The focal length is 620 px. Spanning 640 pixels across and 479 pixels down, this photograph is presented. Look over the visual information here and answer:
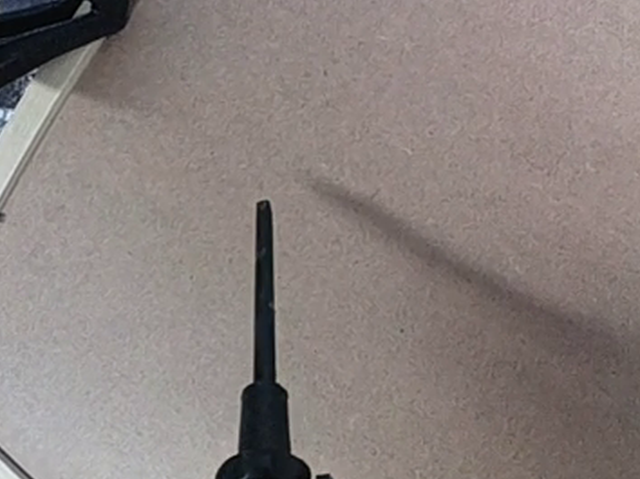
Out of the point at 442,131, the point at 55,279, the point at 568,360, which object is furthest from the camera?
the point at 55,279

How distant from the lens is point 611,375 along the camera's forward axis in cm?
17.2

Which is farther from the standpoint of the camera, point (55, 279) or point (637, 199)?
point (55, 279)

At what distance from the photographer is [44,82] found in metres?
0.232

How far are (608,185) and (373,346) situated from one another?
0.295 ft

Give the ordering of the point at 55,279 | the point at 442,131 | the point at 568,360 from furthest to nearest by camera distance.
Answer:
the point at 55,279, the point at 442,131, the point at 568,360

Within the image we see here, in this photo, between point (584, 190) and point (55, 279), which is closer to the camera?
point (584, 190)

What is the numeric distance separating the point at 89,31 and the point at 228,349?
12.9 centimetres

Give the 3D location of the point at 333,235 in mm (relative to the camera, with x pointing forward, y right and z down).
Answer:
(197, 4, -1)

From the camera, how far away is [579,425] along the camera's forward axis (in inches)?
6.75

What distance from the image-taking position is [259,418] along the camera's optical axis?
0.105 m

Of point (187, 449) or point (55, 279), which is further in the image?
point (55, 279)

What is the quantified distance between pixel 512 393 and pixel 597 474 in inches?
1.50

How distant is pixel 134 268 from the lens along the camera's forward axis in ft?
0.689

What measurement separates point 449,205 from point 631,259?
0.061 m

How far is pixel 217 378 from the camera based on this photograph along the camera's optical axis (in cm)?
19.6

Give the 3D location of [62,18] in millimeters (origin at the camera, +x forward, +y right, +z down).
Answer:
(219, -101, -87)

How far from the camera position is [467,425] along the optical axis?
0.179 m

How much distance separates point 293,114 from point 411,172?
4.5 centimetres

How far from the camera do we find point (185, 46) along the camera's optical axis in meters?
0.223

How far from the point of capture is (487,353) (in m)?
0.181

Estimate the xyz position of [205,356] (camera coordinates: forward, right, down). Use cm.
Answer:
(19.9, -3.7, 3.9)

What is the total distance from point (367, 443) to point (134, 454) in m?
0.080
